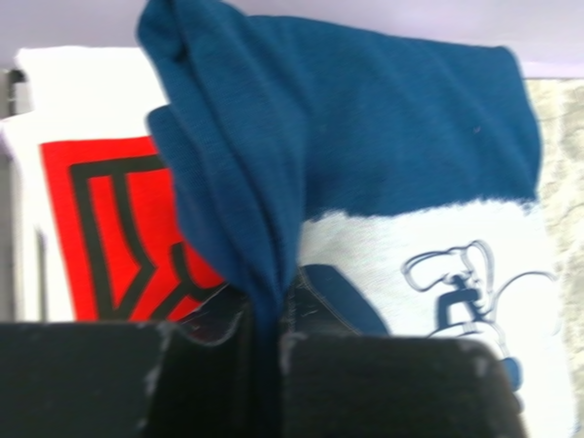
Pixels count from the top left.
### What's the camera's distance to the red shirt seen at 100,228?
About 15.8 cm

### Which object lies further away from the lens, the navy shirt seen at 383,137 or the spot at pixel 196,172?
The navy shirt seen at 383,137

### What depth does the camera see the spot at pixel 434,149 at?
About 16.6 cm

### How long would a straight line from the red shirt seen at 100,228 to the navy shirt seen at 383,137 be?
About 13.3 cm

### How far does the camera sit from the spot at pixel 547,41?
About 23.1 cm

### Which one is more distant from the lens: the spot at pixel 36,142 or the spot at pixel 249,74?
The spot at pixel 36,142

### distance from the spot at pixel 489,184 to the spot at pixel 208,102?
About 13.9 cm

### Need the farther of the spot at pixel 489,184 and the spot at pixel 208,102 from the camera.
The spot at pixel 489,184

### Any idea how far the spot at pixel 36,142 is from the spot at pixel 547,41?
About 30.3 cm

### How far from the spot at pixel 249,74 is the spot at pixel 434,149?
About 9.5 cm

